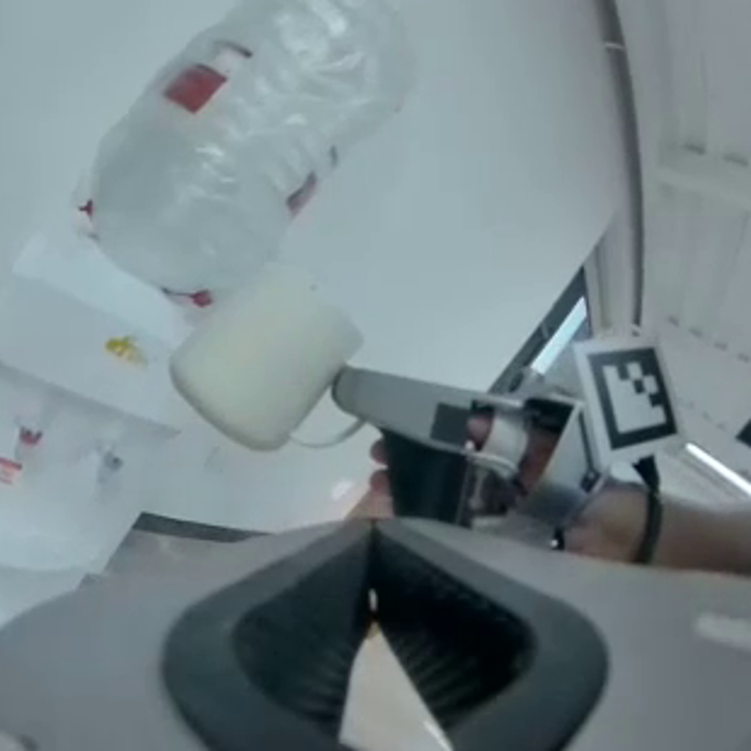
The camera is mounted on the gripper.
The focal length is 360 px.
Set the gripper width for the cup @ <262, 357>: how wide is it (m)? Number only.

0.079

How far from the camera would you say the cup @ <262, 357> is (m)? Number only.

0.189

